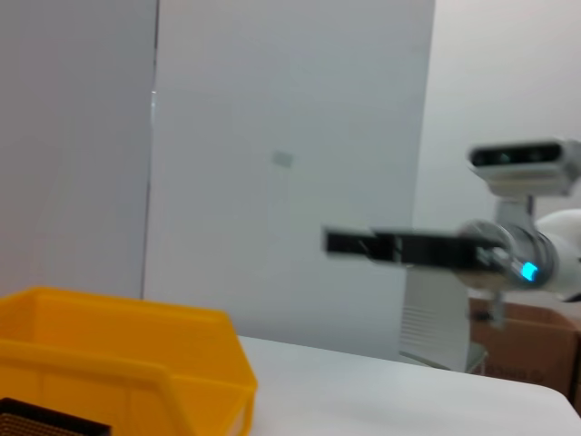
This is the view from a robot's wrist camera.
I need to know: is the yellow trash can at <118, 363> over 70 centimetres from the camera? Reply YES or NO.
NO.

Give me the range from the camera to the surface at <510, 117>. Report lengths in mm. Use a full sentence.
The camera sees the surface at <510, 117> at a depth of 2455 millimetres.

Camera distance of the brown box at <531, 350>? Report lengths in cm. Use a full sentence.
The distance from the camera to the brown box at <531, 350> is 240.5 centimetres.

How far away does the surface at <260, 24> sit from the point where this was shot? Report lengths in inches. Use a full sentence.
Seen from the camera, the surface at <260, 24> lies at a depth of 31.6 inches.

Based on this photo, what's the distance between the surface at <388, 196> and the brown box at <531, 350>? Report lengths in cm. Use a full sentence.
Going straight from the surface at <388, 196> to the brown box at <531, 350> covers 192.2 centimetres.

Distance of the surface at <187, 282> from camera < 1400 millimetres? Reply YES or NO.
YES.

